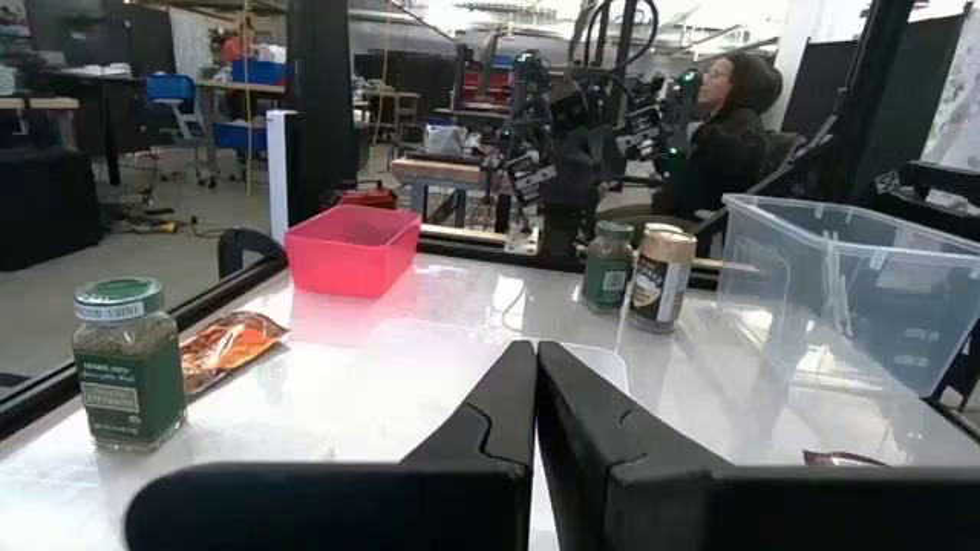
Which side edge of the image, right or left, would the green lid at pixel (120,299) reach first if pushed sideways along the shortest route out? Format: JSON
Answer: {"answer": "left"}
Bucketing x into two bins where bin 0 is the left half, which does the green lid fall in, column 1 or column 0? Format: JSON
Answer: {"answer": "column 0"}
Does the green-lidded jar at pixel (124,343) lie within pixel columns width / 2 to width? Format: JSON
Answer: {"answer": "no"}
